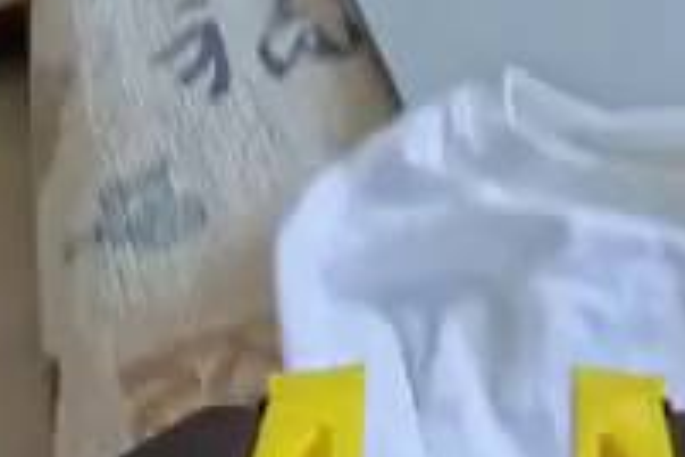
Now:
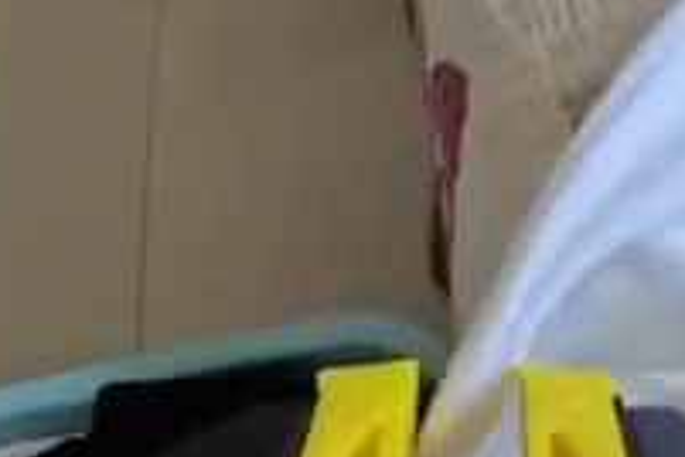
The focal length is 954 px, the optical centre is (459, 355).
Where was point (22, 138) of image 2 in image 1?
out of view
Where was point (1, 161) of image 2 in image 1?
out of view
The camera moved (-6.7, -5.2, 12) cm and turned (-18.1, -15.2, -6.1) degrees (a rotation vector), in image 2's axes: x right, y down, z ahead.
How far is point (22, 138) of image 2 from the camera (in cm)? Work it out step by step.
Match in image 1: out of view, so can't triangulate
Depth by eye ≈ 105.4 cm
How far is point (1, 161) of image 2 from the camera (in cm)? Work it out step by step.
Match in image 1: out of view, so can't triangulate
Depth by eye ≈ 104.4 cm
